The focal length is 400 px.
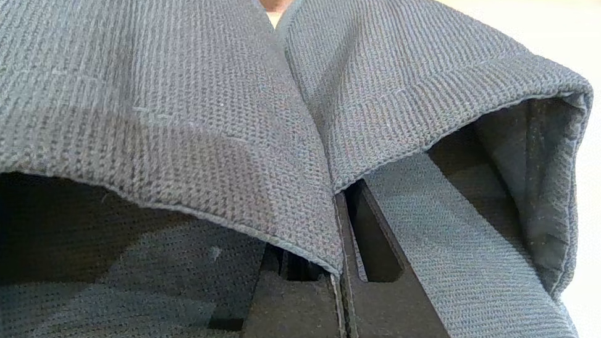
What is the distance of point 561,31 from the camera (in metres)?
0.713

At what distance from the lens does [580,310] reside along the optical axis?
0.642 meters

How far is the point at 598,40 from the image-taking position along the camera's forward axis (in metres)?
0.719

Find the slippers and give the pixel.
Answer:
(137, 102)

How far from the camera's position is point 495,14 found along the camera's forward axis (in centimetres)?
70.3

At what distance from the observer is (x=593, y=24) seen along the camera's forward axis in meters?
0.722

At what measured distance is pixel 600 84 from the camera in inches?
27.88
